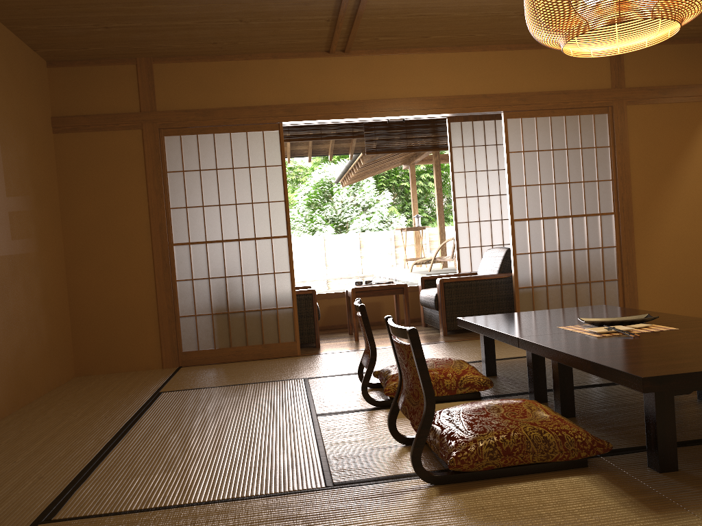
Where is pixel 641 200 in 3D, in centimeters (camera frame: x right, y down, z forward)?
(257, -66, 538)

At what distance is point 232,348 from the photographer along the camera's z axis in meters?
5.01

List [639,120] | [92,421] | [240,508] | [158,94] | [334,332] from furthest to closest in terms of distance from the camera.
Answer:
[334,332] → [639,120] → [158,94] → [92,421] → [240,508]

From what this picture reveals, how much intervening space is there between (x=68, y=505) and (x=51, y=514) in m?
0.07

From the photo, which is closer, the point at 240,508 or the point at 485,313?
the point at 240,508

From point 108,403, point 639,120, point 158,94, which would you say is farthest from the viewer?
point 639,120

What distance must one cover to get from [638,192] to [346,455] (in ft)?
13.6

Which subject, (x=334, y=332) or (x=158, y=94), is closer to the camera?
(x=158, y=94)

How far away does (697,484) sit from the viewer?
192cm

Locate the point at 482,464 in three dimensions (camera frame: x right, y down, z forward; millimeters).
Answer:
(442, 639, 2047)

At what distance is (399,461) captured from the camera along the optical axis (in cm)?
234

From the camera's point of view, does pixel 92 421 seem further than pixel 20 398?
No

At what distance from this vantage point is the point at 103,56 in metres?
4.75

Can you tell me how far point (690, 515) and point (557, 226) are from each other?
3.86 metres

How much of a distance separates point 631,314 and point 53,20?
407 centimetres

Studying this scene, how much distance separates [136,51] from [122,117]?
1.69 ft

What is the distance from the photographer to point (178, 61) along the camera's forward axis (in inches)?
192

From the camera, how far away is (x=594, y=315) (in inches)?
137

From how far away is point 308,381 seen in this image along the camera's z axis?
13.1 ft

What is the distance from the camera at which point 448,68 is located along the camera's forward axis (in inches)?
203

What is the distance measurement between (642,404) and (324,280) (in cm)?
918

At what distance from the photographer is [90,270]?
4849mm

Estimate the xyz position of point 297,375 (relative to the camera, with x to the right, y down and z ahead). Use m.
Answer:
(-0.37, 0.70, 4.22)
